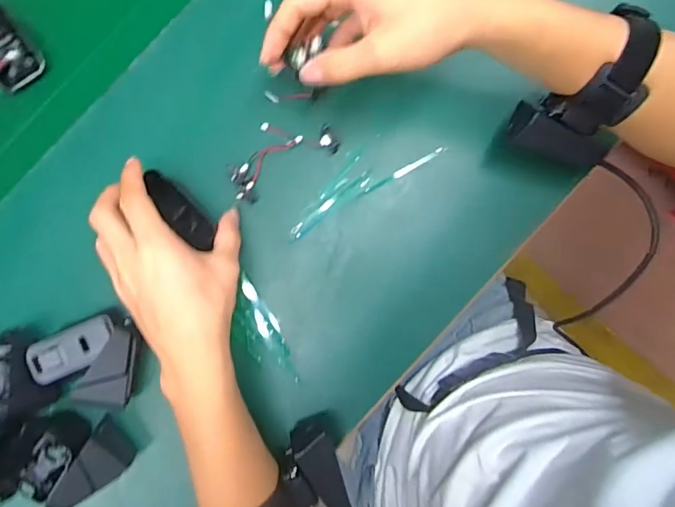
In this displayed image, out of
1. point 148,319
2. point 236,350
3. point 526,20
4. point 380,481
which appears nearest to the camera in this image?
point 526,20

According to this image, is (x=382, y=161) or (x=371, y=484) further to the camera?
(x=371, y=484)

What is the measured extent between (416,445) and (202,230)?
28.3 centimetres

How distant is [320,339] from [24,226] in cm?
26.9

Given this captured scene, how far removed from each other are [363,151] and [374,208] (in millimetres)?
49

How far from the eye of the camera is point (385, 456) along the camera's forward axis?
1.658 ft

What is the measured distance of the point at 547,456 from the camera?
343mm

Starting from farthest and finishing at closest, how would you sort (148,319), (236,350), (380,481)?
1. (380,481)
2. (236,350)
3. (148,319)

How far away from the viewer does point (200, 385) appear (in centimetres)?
32.3

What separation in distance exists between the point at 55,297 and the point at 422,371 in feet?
1.176

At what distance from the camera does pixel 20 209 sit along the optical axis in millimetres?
409

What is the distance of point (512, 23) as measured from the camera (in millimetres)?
288

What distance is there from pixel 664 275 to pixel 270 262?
3.250ft

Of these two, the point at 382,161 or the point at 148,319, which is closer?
the point at 148,319

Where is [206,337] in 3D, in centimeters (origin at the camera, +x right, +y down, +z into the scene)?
(-8.8, 5.7, 32.6)

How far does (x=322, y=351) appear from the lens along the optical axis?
1.329 feet

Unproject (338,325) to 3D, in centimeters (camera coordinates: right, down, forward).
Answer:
(0.1, 6.1, 40.7)

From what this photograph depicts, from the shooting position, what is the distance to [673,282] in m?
1.016

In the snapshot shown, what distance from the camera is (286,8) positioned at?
316 mm

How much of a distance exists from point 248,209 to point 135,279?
0.377 ft

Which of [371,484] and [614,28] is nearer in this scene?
[614,28]

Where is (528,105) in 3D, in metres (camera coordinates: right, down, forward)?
(0.141, -0.110, 0.357)

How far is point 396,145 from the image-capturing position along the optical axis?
1.340 ft
